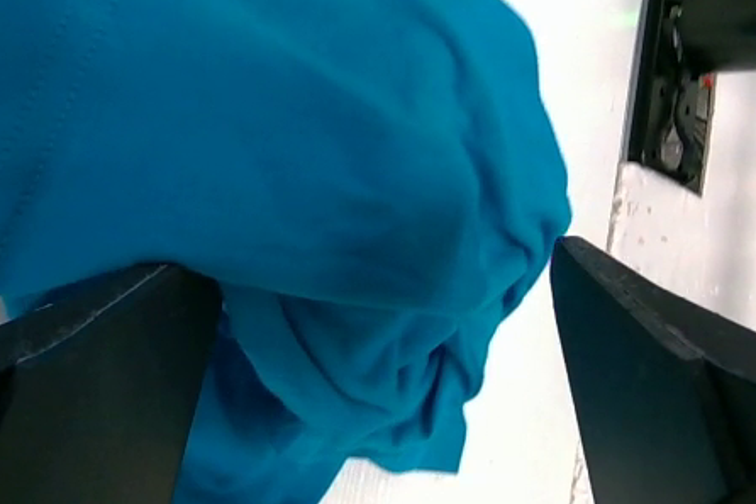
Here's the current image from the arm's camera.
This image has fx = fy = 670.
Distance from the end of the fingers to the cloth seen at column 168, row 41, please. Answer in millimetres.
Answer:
63 millimetres.
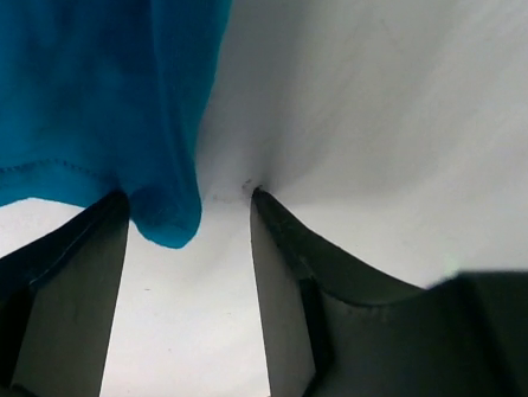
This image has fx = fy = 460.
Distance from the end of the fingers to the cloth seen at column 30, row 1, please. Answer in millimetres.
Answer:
83 millimetres.
